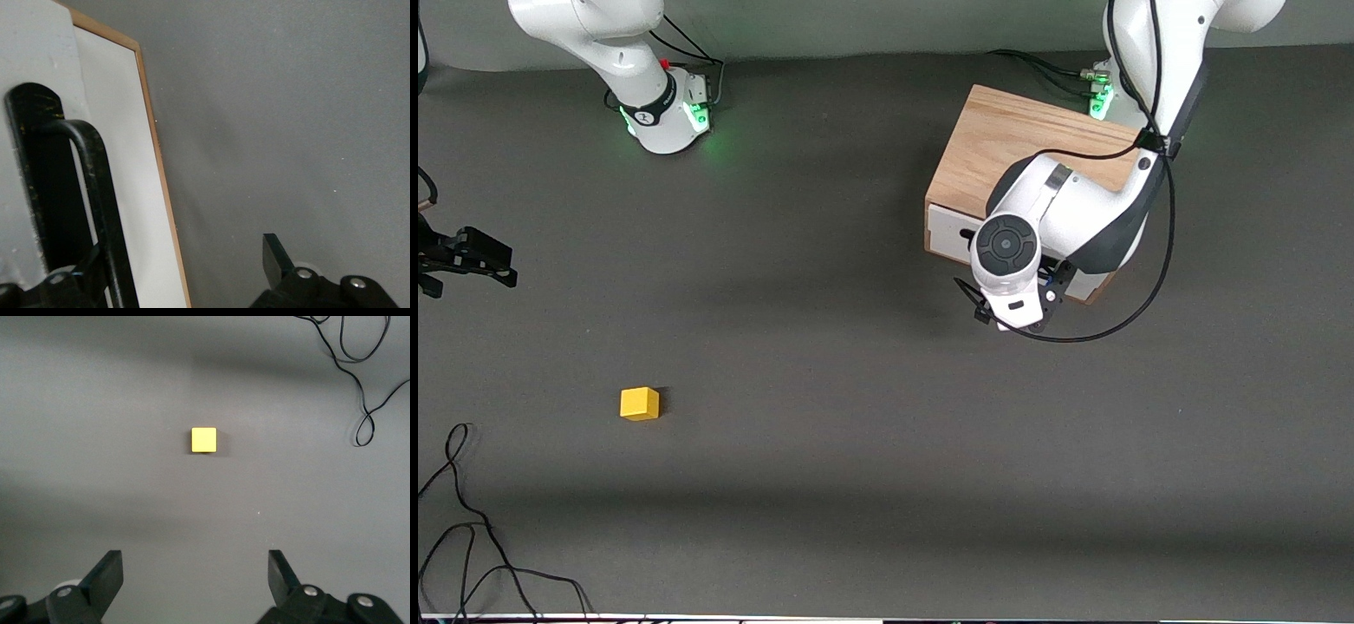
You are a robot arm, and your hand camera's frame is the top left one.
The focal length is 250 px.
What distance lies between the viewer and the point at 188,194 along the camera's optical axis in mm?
288

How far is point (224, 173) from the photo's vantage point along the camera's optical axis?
10.67 inches

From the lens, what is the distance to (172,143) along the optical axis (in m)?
0.28

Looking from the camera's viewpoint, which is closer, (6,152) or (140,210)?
(6,152)

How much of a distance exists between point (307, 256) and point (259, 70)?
197 mm

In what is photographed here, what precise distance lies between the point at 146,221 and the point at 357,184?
0.21 meters

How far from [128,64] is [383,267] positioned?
0.32m

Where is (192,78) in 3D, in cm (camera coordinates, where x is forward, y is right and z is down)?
(26.5, -1.5, -8.3)

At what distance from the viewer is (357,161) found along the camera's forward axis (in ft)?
0.76

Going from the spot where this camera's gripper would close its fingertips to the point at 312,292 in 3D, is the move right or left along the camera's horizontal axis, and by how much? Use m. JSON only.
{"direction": "right", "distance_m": 0.051}

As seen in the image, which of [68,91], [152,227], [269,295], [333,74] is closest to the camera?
[269,295]

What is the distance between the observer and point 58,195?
0.14 meters

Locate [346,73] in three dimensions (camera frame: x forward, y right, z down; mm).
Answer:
(222, 126, -74)

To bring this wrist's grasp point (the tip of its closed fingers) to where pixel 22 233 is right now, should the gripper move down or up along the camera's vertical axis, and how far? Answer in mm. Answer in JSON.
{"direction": "up", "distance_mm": 24}

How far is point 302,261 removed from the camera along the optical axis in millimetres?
262

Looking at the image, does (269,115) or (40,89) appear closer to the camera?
(40,89)

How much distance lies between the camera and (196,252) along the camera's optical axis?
298 millimetres

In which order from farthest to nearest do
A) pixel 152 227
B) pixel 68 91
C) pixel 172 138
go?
1. pixel 172 138
2. pixel 152 227
3. pixel 68 91

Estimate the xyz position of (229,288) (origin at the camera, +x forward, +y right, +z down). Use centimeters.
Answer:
(29.2, 2.7, 15.6)

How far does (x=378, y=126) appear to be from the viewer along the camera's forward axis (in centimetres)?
22.1

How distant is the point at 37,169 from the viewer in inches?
5.00

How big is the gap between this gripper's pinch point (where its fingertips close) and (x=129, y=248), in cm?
7.3

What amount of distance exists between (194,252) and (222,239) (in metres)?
0.04

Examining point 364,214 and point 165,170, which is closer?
point 364,214

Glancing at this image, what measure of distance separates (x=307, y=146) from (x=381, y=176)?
70 mm

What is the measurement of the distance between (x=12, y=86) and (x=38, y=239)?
0.261 feet

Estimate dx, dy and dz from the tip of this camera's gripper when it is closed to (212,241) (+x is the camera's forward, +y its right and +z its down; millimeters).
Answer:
(124, 17, 36)
